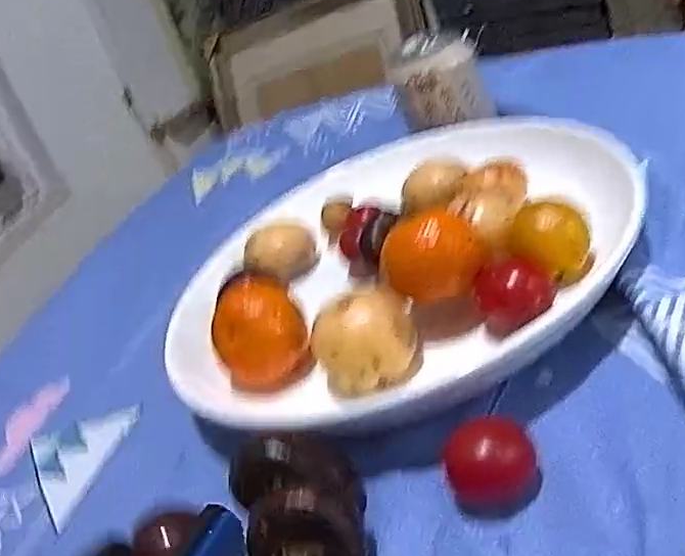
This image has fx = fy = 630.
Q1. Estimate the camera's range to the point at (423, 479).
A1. 223 mm

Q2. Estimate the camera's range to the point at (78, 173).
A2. 1454 mm

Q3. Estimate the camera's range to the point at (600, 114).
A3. 410 mm

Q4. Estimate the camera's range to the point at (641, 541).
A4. 162 mm

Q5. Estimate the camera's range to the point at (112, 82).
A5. 1506 mm

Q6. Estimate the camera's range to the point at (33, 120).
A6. 1352 mm

